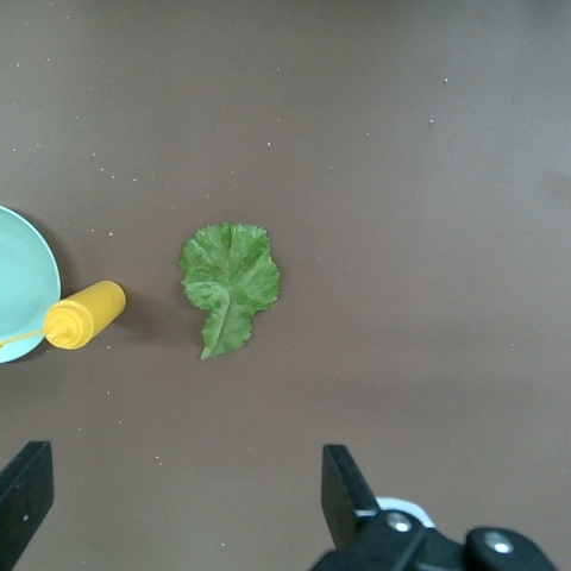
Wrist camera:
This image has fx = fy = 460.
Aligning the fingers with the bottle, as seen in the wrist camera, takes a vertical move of 2 mm up.
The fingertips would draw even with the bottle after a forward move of 270 mm.
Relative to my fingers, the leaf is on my right.
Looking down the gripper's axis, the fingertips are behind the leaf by 392 mm.
